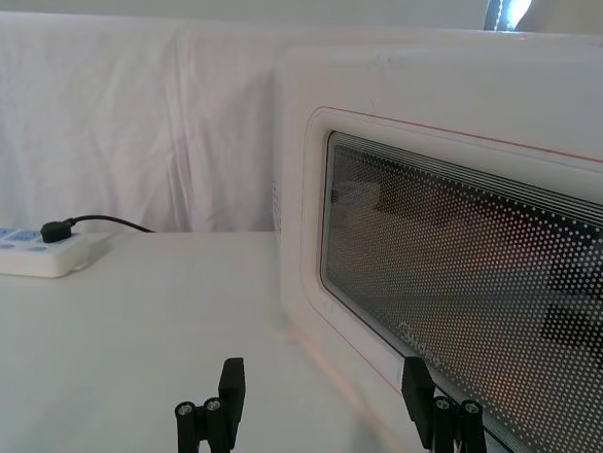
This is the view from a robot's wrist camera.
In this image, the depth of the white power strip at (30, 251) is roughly 47 cm.
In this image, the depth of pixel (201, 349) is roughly 36 cm.
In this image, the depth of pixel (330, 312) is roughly 32 cm.
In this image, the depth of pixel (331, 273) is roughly 31 cm.
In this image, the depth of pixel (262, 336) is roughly 38 cm.
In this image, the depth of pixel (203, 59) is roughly 60 cm.
